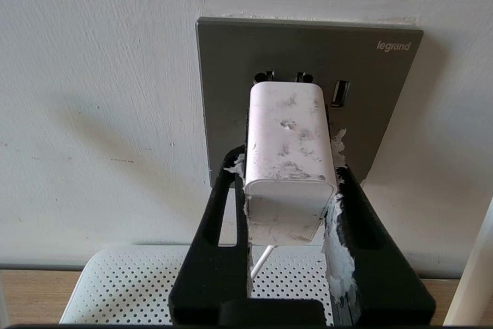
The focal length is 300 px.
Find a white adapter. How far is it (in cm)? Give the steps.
Pixel: (290, 187)
Edge pixels: (245, 162), (333, 165)
Apparent span = sqrt((333 - 245)^2 + (165 - 162)^2) = 88 px
Physical span: about 2.9 cm
Depth = focal length * physical span / apparent span = 300 * 2.9 / 88 = 9.9 cm
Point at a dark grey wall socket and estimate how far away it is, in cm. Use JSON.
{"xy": [355, 58], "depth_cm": 12.1}
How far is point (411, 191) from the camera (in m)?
0.18
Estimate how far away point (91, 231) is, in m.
0.21
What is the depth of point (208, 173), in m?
0.17
